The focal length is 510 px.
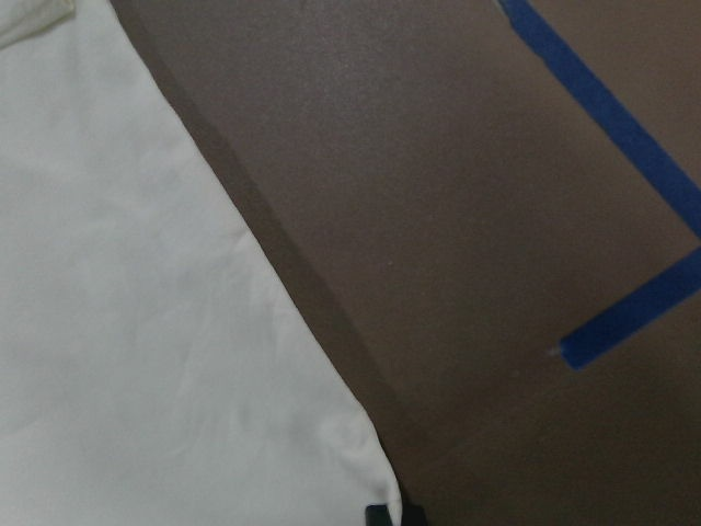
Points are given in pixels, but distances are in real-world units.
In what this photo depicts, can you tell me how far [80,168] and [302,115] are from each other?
0.095 metres

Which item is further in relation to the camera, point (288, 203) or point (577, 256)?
point (288, 203)

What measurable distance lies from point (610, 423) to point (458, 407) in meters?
0.045

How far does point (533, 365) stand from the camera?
0.160m

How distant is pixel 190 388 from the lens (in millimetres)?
181

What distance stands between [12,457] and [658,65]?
0.271 meters

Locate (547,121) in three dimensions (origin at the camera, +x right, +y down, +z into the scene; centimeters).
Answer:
(6.7, -4.8, 17.3)

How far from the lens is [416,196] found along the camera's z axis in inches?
6.99

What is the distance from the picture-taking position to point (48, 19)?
0.225 meters

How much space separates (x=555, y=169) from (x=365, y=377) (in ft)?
0.310

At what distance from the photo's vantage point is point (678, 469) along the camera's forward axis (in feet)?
0.483

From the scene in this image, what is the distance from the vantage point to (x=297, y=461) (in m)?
0.168

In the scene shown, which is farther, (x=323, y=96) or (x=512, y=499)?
(x=323, y=96)

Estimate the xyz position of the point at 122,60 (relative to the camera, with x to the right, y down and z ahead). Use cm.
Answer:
(-9.7, -8.4, 21.3)

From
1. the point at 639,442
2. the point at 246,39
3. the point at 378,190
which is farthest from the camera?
the point at 246,39

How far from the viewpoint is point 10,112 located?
0.220m

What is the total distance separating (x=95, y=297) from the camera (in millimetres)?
195

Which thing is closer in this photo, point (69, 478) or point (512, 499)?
point (512, 499)

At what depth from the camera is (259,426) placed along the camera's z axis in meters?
0.173

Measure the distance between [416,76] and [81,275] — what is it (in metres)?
0.149

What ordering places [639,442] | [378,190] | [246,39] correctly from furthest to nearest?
[246,39] → [378,190] → [639,442]

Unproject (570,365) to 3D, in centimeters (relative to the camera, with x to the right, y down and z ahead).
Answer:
(6.8, 3.2, 15.8)

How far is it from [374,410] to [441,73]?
0.397 feet
